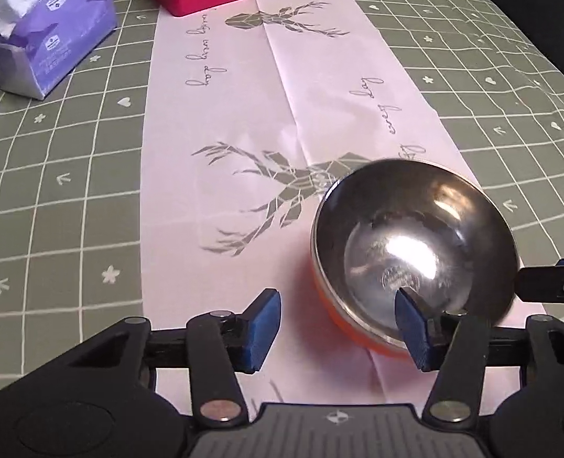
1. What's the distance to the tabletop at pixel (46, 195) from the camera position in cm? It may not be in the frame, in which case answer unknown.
29.8 cm
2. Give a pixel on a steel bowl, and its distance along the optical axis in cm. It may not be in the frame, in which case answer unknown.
(414, 247), 23.9 cm
